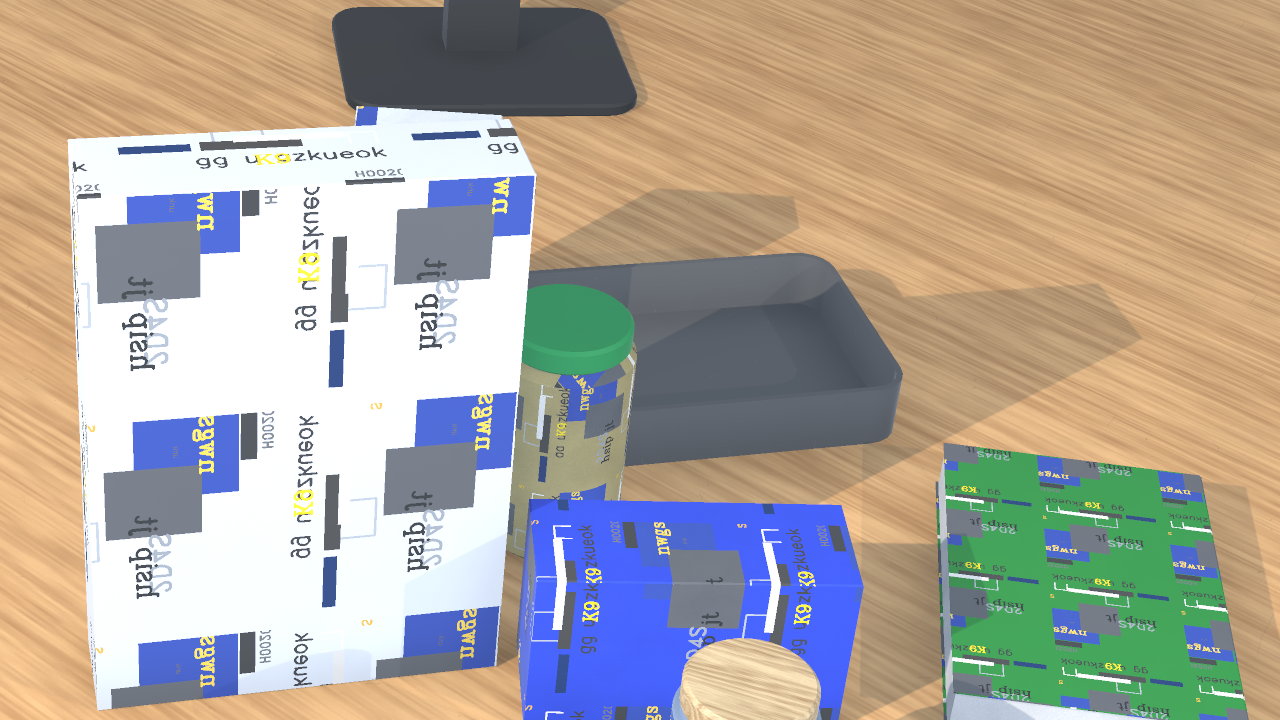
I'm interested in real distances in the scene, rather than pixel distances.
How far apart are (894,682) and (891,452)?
214 mm

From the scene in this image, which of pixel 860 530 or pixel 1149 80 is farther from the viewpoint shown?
pixel 1149 80

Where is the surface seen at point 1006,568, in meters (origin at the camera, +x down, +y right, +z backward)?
(0.115, 0.203, -1.310)

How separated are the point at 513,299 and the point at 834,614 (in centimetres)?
23.2

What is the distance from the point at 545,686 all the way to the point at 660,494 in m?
0.22

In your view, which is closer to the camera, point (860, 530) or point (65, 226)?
point (860, 530)

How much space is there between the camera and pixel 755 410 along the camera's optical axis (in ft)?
4.63

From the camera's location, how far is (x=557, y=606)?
3.827 feet

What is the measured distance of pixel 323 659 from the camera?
1.21 meters

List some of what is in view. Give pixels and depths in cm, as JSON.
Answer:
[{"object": "monitor", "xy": [482, 60], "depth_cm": 181.3}, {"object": "jar", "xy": [571, 401], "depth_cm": 125.6}]

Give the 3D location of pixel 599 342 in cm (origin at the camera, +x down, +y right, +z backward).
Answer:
(-0.9, -2.1, -125.4)

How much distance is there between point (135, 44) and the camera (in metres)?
1.80

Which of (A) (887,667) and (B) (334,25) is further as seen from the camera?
(B) (334,25)

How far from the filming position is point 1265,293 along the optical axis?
1.65 m

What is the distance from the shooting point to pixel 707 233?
5.401ft

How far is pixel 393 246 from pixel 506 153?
2.69 inches

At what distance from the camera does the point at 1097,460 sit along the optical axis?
4.789 feet

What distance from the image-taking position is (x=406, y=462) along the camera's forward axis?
1.16 metres
